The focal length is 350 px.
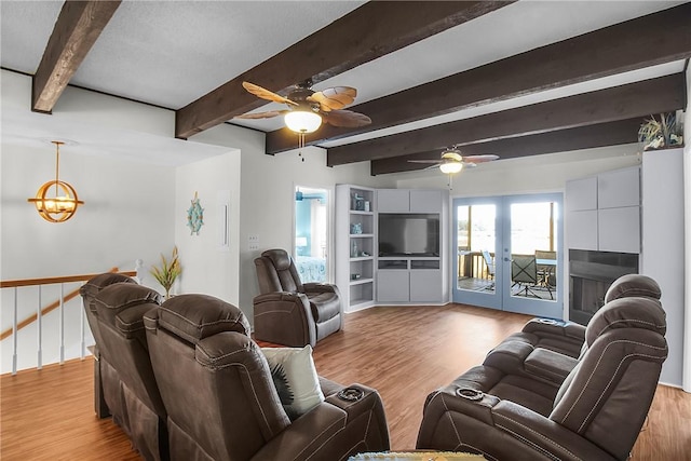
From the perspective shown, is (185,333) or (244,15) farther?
(244,15)

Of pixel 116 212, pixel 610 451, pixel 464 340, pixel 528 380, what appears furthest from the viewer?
pixel 116 212

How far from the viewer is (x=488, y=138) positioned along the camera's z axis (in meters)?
4.17

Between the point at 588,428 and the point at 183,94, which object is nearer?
the point at 588,428

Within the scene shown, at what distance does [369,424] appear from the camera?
1.56 m

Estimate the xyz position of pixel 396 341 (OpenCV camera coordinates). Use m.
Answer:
(0.66, 1.43, 4.45)

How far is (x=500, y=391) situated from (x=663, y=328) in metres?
0.92

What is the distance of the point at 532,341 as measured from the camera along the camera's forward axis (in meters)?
2.65

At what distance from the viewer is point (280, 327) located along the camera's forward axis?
14.0ft

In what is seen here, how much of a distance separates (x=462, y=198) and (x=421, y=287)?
6.35 feet

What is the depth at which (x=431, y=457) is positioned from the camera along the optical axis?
131 cm

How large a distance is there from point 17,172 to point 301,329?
4.32m

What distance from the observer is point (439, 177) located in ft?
23.0

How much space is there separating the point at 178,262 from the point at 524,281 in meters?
6.02

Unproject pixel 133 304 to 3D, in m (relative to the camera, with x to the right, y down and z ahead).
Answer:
(-1.11, 0.39, 1.81)

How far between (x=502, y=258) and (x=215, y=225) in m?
4.99

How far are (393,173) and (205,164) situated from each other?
3.49 meters

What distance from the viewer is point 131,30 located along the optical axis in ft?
8.05

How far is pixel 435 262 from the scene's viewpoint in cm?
674

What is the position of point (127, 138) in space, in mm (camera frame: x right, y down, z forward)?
(-2651, -1118, 4227)

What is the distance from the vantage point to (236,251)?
187 inches

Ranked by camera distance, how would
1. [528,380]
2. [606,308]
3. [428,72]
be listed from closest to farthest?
[606,308] < [528,380] < [428,72]

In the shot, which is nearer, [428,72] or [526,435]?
[526,435]
